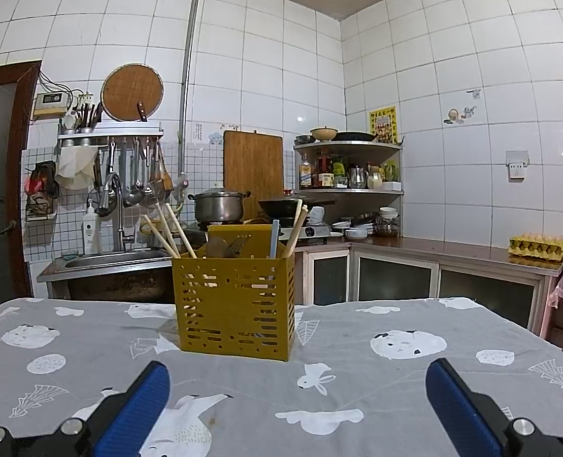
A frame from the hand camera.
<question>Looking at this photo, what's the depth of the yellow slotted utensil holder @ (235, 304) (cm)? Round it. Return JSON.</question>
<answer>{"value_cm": 37}</answer>
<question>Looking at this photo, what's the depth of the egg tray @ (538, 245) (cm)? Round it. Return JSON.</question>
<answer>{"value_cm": 107}</answer>
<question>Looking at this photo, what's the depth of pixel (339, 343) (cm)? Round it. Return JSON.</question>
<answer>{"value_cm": 40}</answer>
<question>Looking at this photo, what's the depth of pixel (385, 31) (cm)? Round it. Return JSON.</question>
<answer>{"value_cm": 204}</answer>
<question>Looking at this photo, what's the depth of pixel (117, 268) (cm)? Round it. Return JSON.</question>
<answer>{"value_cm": 103}</answer>
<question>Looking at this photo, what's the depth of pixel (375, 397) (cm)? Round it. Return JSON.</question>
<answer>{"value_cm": 27}</answer>
